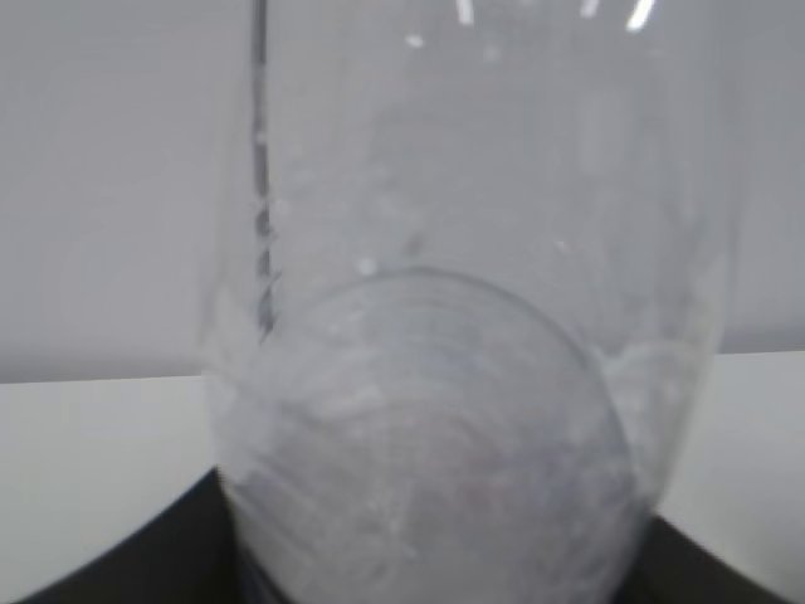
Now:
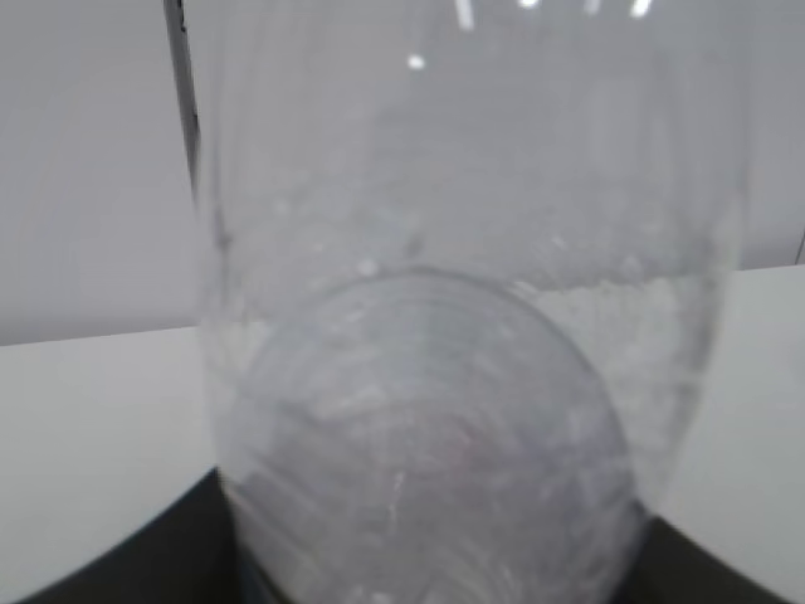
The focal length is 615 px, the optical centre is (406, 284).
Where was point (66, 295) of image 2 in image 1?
[117, 346]
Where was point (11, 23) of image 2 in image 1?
[91, 101]
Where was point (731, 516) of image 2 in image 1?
out of view
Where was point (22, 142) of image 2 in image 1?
[91, 207]
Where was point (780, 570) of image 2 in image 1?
out of view
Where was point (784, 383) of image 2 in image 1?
out of view
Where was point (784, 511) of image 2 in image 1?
out of view
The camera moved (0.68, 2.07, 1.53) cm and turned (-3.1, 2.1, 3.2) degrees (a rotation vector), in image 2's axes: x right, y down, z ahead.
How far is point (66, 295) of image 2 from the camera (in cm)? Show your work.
Match in image 1: (117, 346)
Lens distortion: small
Without the rotation = (117, 346) rotated by (3.1, -2.1, -3.2) degrees = (94, 330)
Disparity in y = 330 − 295 = 35 px
Pixels from centre = 330 − 284 = 46 px
Depth = (focal length × move down − pixels from centre × move ahead) ÷ disparity = (615 × 2.07 − 46 × 1.53) ÷ 35 = (1273.05 − 70.38) ÷ 35 = 1202.67 ÷ 35 = 34.4 cm
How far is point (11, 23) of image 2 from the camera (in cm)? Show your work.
Match in image 1: (91, 101)
Lens distortion: small
Without the rotation = (91, 101) rotated by (3.1, -2.1, -3.2) degrees = (45, 79)
Disparity in y = 79 − 23 = 56 px
Pixels from centre = 79 − 284 = -205 px
Depth = (focal length × move down − pixels from centre × move ahead) ÷ disparity = (615 × 2.07 − (-205) × 1.53) ÷ 56 = (1273.05 − (-313.65)) ÷ 56 = 1586.7 ÷ 56 = 28.3 cm
